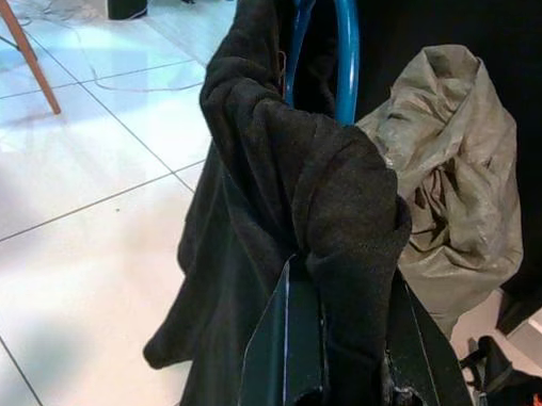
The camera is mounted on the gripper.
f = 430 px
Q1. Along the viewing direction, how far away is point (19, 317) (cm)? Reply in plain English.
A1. The depth is 87.4 centimetres.

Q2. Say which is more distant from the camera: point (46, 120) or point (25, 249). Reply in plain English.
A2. Point (46, 120), it's more distant.

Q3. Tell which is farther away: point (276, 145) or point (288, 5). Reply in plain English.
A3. Point (288, 5) lies farther out.

